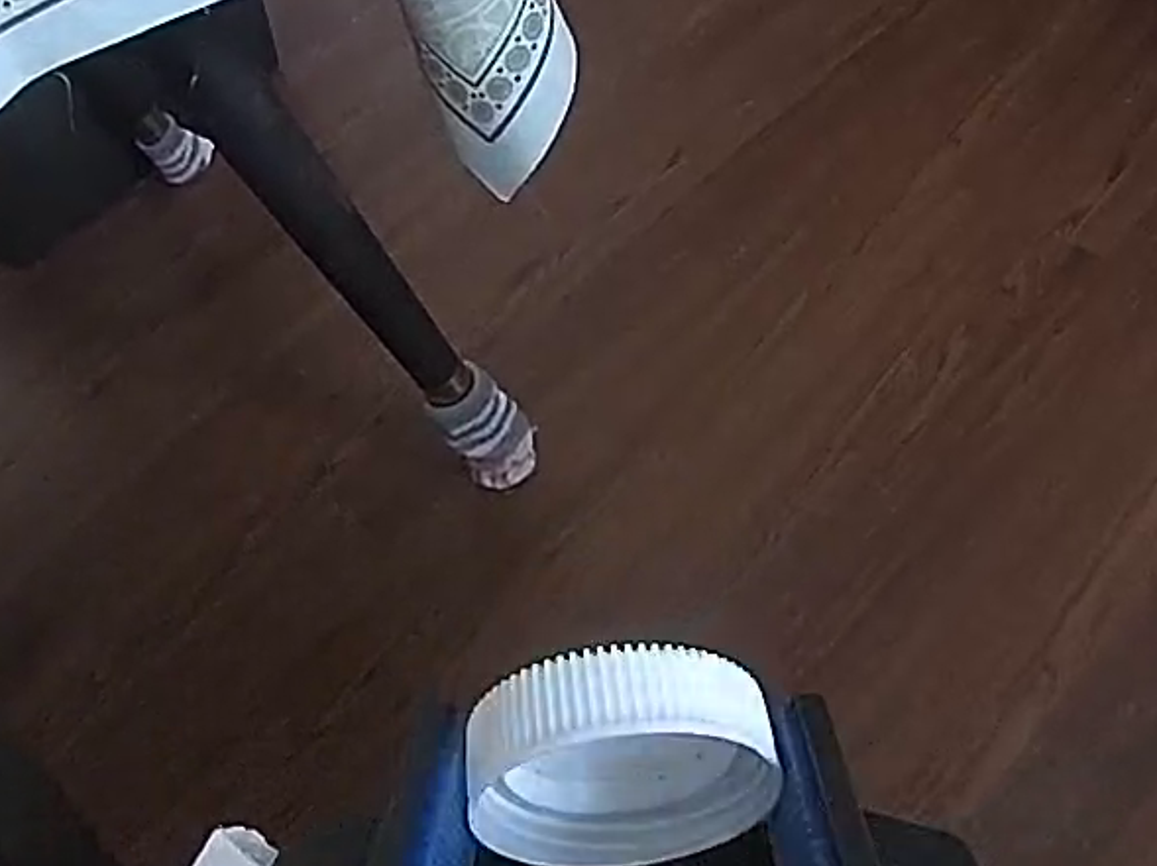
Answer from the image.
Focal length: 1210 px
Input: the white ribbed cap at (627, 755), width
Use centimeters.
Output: 3
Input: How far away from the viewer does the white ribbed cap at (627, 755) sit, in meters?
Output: 0.11
